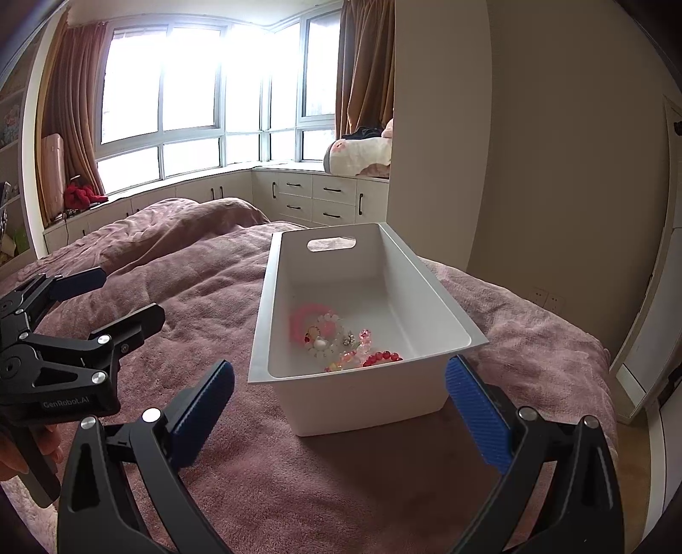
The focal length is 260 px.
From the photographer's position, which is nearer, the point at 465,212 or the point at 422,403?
the point at 422,403

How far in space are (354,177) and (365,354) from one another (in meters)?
1.335

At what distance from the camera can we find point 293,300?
0.406 m

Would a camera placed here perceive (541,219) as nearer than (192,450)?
No

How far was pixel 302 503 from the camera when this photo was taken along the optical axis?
151 millimetres

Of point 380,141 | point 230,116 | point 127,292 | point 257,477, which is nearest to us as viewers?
point 257,477

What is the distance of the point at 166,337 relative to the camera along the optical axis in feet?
1.055

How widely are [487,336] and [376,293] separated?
0.619 ft

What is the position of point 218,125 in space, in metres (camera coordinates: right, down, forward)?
(-1.236, -1.593, 2.080)

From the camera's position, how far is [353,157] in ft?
4.508

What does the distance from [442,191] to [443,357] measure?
2.807 ft

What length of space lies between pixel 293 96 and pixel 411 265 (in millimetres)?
2705

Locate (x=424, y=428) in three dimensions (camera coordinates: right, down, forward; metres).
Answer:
(0.081, 0.141, 0.218)

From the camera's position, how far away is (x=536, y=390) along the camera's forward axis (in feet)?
0.743

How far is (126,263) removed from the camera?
1.550ft

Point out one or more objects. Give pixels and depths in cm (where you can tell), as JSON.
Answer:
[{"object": "red bead bracelet", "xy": [382, 358]}, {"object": "white rectangular bin", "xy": [362, 390], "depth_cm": 18.4}]

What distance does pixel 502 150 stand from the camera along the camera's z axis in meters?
0.688

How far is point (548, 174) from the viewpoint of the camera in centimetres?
64.8
